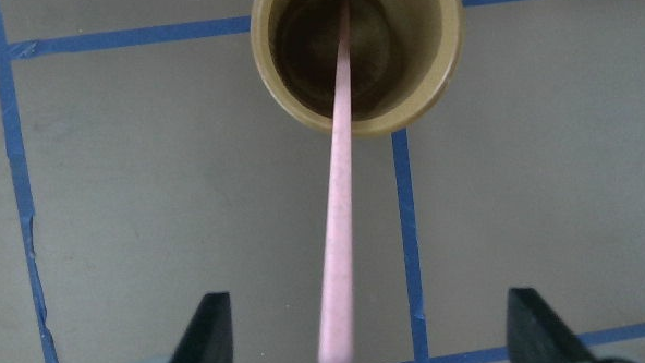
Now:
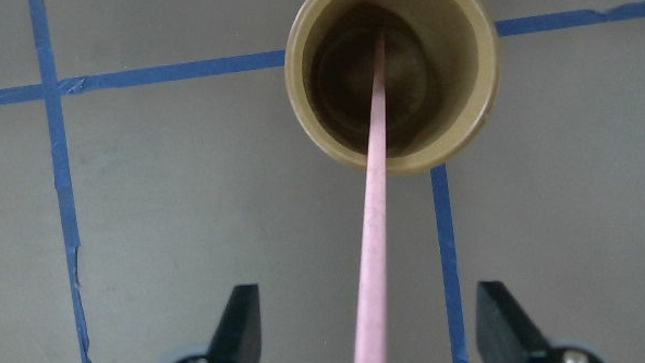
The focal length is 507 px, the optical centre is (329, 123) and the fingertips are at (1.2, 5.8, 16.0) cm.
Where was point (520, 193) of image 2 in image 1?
[477, 159]
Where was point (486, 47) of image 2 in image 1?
[450, 13]
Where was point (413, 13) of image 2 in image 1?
out of view
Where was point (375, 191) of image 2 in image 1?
[341, 152]
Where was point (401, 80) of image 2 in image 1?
[364, 48]
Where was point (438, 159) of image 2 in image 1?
[402, 122]
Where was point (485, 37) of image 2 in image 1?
[449, 3]
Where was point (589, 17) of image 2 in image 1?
out of view
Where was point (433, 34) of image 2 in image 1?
[397, 1]
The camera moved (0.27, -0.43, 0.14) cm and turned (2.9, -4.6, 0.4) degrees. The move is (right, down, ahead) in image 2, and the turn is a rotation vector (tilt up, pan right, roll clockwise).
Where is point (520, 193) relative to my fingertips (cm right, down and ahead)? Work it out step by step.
Match in image 1: (477, 159)
Lens distortion: small
Corrected for the turn = (477, 159) rotated by (-2.9, 4.6, -0.4) degrees = (524, 185)
Disparity in y = 185 - 193 = -8 px, too small to triangulate
Estimated depth ≈ 31.7 cm
Right of the camera = (x - centre x) × depth / focal length = (520 - 329) × 31.7 / 507 = 11.9 cm
Down from the camera = (y - centre y) × depth / focal length = (193 - 123) × 31.7 / 507 = 4.4 cm
From the fingertips = (right, down, depth) - fingertips = (11.9, 4.4, 31.7) - (1.2, 5.8, 16.0) = (10.7, -1.4, 15.7) cm
If I closed now, would that point be between the fingertips? no
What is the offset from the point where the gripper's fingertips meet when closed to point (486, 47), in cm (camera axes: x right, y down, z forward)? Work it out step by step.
Match in image 1: (450, 13)
Lens distortion: small
Corrected for the turn = (450, 13) rotated by (-2.9, 4.6, -0.4) degrees = (492, 36)
Disparity in y = 36 - 47 = -11 px
Pixels from centre = 36 - 123 = -87 px
Depth = (focal length × move down - pixels from centre × move ahead) / disparity = (507 × (-0.43) - (-87) × 0.14) / (-11) = (-218.01 - (-12.18)) / (-11) = -205.83 / (-11) = 18.7 cm
Right of the camera = (x - centre x) × depth / focal length = (486 - 329) × 18.7 / 507 = 5.8 cm
Down from the camera = (y - centre y) × depth / focal length = (47 - 123) × 18.7 / 507 = -2.8 cm
From the fingertips = (right, down, depth) - fingertips = (5.8, -2.8, 18.7) - (1.2, 5.8, 16.0) = (4.6, -8.6, 2.7) cm
If I closed now, would that point be between the fingertips? no
